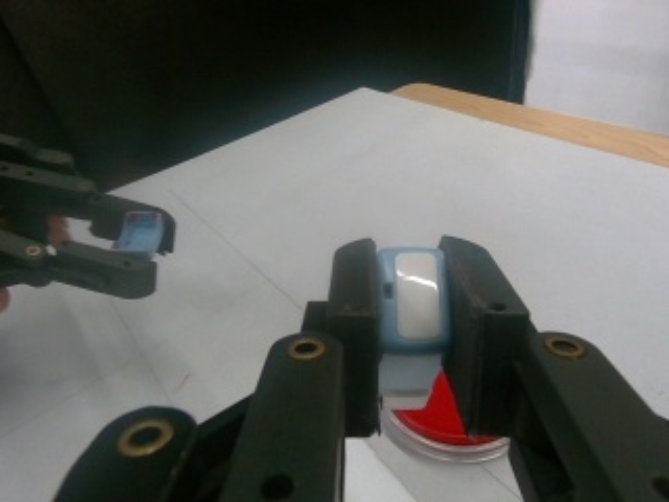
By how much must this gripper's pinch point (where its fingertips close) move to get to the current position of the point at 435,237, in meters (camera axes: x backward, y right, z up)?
(-0.218, 0.058, 0.016)

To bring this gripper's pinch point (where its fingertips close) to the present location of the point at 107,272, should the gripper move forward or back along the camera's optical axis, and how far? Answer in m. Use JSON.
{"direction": "forward", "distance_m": 0.092}

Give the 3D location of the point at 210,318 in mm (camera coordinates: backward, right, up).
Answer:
(-303, -80, -44)

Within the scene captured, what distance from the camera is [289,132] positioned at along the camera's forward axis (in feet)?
1.712

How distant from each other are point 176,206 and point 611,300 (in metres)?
0.361

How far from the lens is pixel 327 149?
1.558 ft

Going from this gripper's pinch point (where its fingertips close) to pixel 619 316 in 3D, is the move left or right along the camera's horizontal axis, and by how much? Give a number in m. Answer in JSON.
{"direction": "right", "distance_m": 0.143}

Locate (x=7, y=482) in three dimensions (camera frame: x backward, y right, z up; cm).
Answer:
(-23.5, -16.1, -11.4)

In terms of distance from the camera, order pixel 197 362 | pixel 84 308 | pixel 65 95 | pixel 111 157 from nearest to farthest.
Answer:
pixel 197 362 < pixel 84 308 < pixel 65 95 < pixel 111 157

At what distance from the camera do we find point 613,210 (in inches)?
12.51

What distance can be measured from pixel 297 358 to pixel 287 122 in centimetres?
51.1

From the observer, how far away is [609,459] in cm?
4.7

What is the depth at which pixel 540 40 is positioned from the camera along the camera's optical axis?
1.522 metres

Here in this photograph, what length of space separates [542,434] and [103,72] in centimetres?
115.7

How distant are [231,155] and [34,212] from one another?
27.9 centimetres

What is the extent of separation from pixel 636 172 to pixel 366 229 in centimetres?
22.5

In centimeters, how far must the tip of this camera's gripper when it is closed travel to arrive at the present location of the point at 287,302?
19.9

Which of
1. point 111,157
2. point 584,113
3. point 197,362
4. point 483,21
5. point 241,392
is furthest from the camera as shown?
point 584,113

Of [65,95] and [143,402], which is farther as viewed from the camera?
[65,95]

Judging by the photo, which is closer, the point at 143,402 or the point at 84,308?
the point at 143,402

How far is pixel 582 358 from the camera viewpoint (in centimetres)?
6.5

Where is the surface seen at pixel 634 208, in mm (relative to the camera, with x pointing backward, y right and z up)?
(-315, 219, 31)

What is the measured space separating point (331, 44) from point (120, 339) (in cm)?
105.0

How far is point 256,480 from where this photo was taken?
48mm

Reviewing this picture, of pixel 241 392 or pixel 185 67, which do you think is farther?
pixel 185 67

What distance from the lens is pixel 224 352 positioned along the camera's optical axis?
0.909 ft

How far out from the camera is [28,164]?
23.1 centimetres
